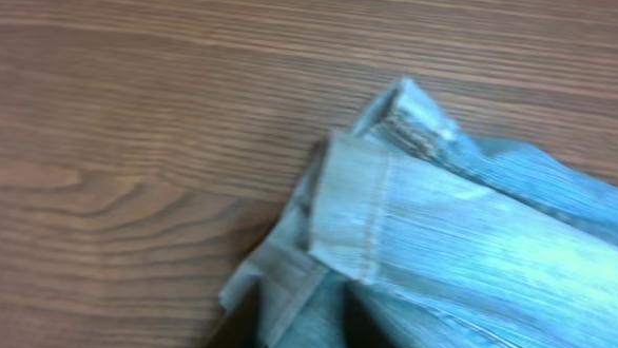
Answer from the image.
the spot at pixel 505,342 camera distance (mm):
165
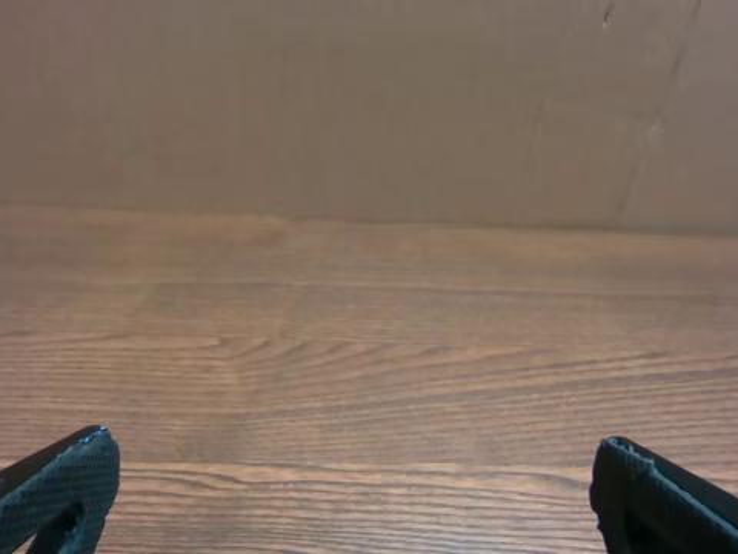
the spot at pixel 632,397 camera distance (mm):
372
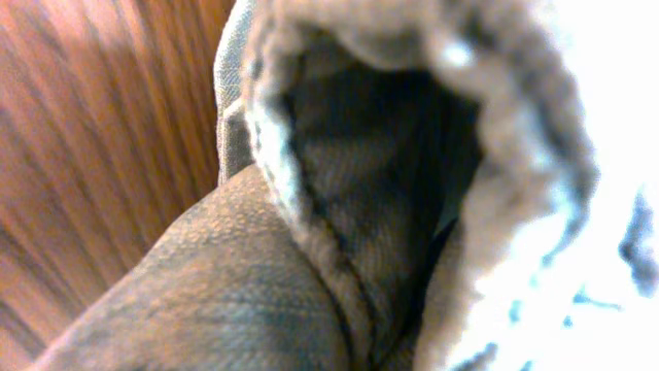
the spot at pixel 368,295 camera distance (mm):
73
